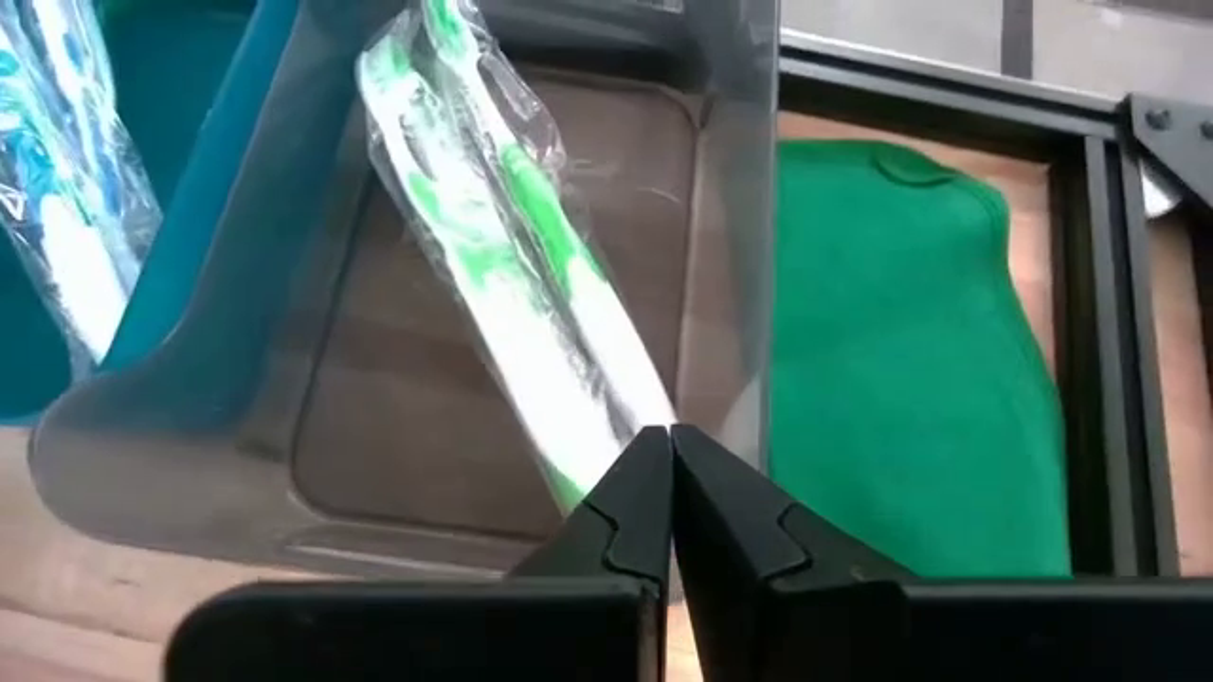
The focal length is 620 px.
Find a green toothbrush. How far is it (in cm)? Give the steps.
Location: (561, 406)
Opposite edges: (455, 283), (517, 251)
Size in the image = sqrt((517 - 455)^2 + (283 - 251)^2) = 70 px
Physical size ≈ 1.9 cm
Depth = focal length * physical size / size in the image = 620 * 1.9 / 70 = 16.8 cm
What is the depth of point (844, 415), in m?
0.20
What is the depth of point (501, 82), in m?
0.19
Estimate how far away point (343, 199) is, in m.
0.22
